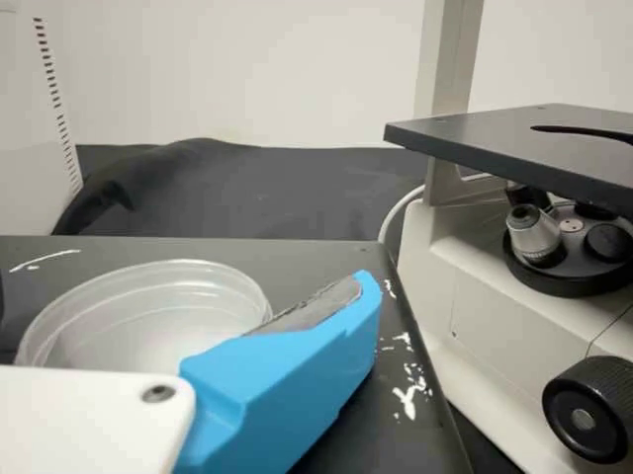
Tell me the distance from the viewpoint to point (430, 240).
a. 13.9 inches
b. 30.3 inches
a.
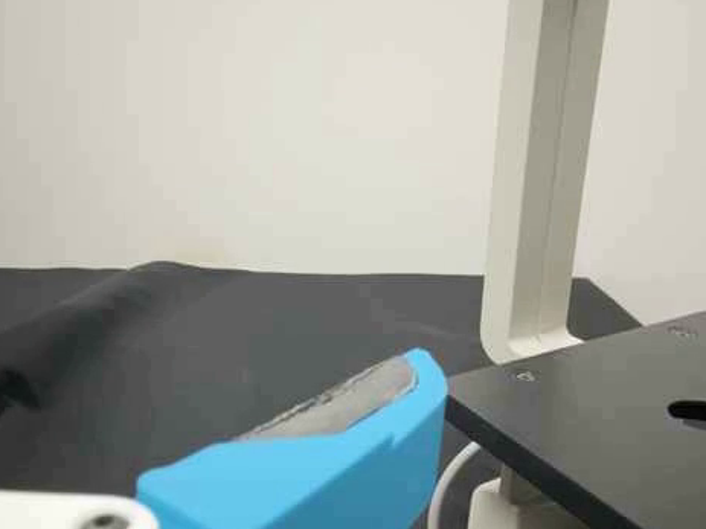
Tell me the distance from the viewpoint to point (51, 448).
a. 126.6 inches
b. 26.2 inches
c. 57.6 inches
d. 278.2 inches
b.
